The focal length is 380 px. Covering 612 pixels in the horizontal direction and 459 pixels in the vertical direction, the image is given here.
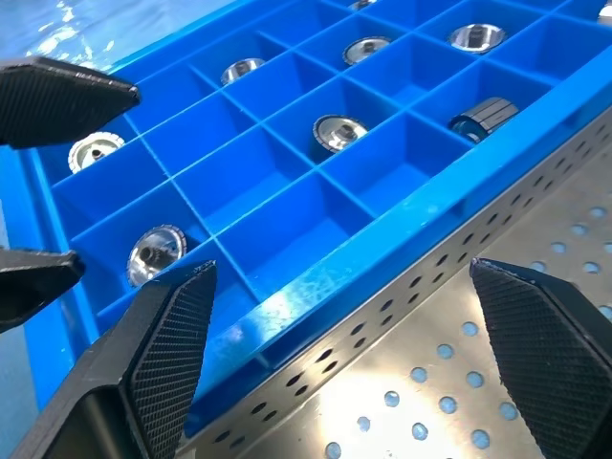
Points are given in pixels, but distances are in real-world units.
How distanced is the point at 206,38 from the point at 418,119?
0.167 meters

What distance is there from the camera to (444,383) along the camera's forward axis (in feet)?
0.511

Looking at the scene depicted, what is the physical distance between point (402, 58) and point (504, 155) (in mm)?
130

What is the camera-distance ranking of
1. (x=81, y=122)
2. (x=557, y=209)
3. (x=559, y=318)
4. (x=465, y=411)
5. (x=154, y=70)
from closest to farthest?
(x=559, y=318)
(x=81, y=122)
(x=465, y=411)
(x=557, y=209)
(x=154, y=70)

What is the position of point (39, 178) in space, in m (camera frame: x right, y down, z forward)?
(-0.144, -0.028, 0.209)

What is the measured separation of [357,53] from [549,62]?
11.6 centimetres

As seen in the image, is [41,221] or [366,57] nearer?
[41,221]

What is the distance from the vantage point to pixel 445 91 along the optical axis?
202mm

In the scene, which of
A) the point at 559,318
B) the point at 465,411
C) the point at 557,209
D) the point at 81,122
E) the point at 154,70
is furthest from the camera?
the point at 154,70

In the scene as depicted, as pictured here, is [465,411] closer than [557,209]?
Yes

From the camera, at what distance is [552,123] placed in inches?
5.74

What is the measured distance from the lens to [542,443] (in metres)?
0.072

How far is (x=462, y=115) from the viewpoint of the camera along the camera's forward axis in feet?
0.622

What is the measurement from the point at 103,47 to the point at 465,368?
505 mm

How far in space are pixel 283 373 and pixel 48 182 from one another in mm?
173

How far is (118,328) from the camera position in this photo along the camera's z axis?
66mm

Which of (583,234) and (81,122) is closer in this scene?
(81,122)

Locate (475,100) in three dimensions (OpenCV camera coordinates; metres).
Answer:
(0.103, -0.074, 0.219)

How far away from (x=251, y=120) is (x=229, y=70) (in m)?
0.078

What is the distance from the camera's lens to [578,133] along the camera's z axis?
0.541 ft

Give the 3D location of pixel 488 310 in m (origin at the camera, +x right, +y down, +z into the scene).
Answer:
(0.048, 0.021, 0.095)

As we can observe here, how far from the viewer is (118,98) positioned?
4.54 inches

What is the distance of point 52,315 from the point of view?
0.449 feet
